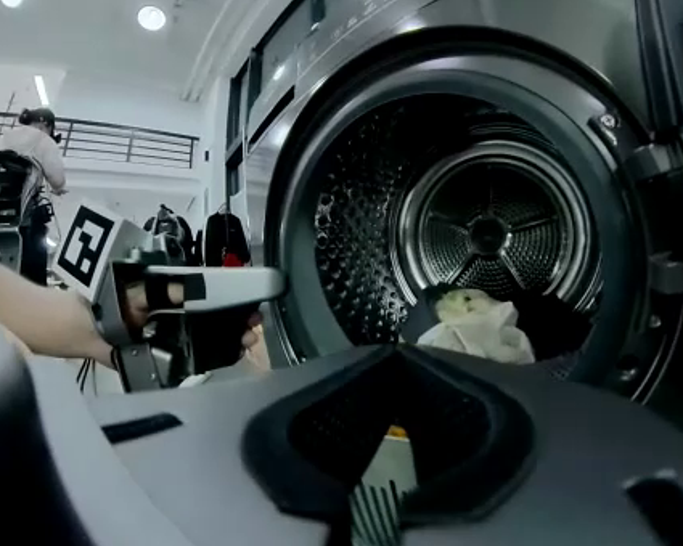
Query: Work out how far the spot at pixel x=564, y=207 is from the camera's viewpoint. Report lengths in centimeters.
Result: roughly 40.0 cm
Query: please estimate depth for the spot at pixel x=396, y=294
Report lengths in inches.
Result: roughly 27.9 in
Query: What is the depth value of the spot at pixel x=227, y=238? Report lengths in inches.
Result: roughly 119.2 in
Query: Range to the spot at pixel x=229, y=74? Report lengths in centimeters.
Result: roughly 367.6 cm
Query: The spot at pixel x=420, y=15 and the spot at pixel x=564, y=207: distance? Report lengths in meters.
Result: roughly 0.534 m
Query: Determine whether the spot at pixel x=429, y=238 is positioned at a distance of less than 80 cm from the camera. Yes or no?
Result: yes
